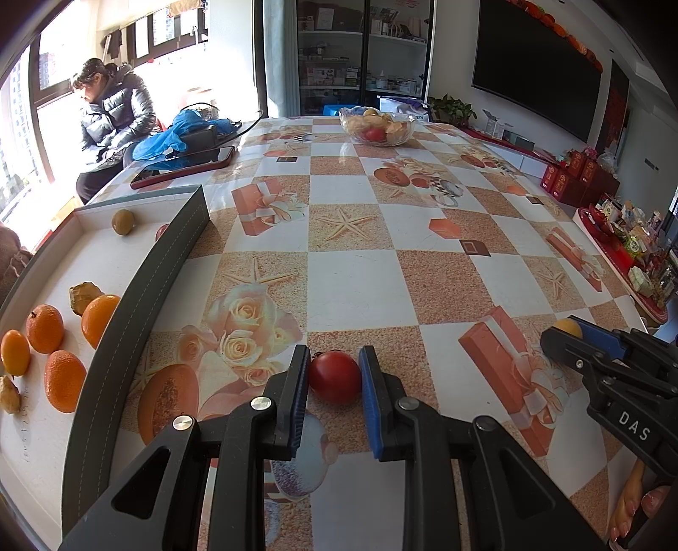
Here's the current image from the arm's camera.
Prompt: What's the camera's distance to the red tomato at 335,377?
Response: approximately 10.3 cm

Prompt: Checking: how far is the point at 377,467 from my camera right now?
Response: approximately 9.3 cm

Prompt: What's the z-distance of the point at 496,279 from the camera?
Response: approximately 17.1 cm

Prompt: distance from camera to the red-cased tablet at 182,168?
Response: approximately 29.1 cm

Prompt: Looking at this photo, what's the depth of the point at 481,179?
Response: approximately 30.6 cm

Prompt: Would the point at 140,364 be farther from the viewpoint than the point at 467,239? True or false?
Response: false

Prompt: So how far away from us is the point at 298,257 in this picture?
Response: approximately 17.8 cm

